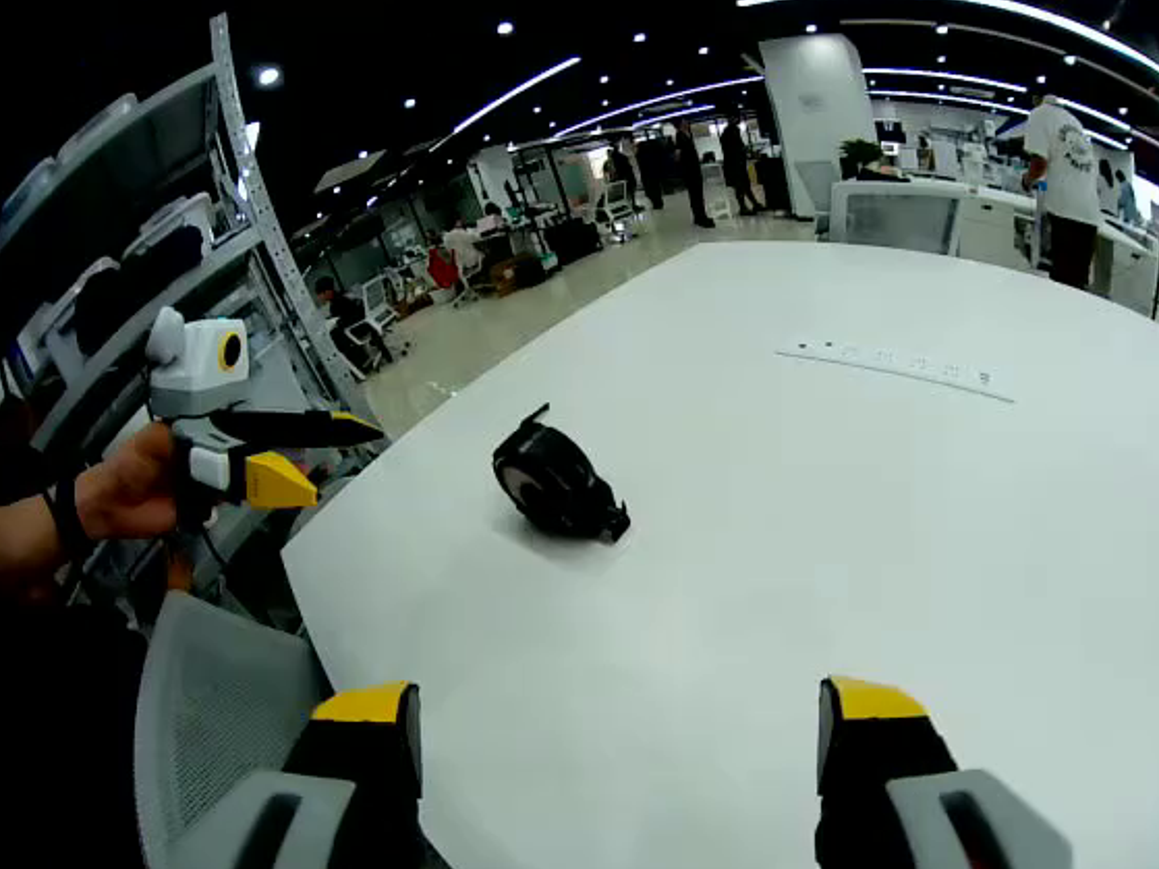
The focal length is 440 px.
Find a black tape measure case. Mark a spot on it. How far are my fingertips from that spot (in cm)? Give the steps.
Where the fingertips would meet: pixel (635, 678), depth ≈ 12.5 cm
Black tape measure case: pixel (544, 473), depth ≈ 32.4 cm
Forward = object depth - fingertip depth = 32.4 - 12.5 = 19.9 cm
Right of the fingertips ≈ -6.2 cm
Down from the fingertips ≈ -6.5 cm
Total distance = √(forward² + right² + down²) = √(19.9² + (-6.2)² + (-6.5)²) = 21.8 cm
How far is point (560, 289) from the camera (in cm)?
378.3
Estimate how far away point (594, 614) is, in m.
0.30
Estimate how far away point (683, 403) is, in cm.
46.8
